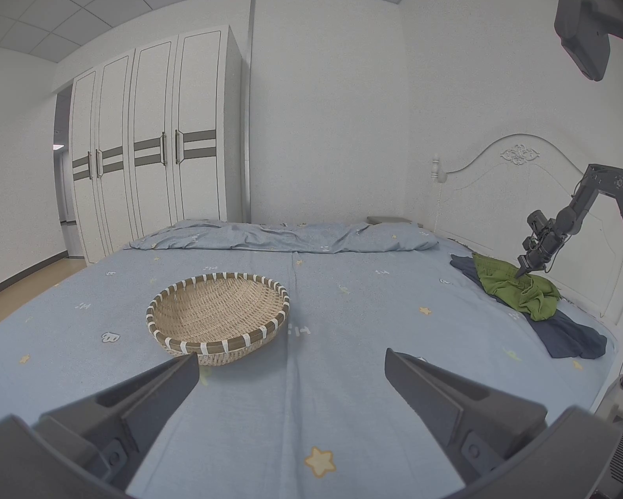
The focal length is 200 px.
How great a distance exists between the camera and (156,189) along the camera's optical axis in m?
1.206

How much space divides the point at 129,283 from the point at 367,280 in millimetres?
780

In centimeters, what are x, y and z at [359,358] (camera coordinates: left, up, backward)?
(-8.8, -19.3, -33.4)

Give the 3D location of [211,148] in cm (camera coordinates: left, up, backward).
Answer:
(65.4, 68.7, -118.8)

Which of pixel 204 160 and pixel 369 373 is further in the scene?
pixel 204 160

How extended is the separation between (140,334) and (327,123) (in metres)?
1.975

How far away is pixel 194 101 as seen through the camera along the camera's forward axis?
3.503 ft

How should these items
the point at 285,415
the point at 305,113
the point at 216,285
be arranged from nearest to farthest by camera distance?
the point at 285,415 → the point at 216,285 → the point at 305,113

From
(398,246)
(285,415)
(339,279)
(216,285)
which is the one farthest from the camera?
(398,246)

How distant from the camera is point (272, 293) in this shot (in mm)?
448

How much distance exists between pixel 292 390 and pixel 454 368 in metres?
0.292

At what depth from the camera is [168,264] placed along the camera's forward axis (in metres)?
0.677

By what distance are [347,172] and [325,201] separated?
1.137 feet

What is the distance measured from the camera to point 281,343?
0.355 metres

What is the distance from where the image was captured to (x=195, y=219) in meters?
1.326

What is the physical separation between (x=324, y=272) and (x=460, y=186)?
114.0cm

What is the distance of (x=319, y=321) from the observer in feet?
1.417

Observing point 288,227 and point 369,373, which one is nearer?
point 369,373

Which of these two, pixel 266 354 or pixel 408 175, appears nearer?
pixel 266 354

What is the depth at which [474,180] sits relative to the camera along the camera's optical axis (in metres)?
1.018

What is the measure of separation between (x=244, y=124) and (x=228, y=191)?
28.12 inches

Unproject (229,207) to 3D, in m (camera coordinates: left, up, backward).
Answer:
(0.597, 0.314, -1.418)

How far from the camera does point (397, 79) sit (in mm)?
1593
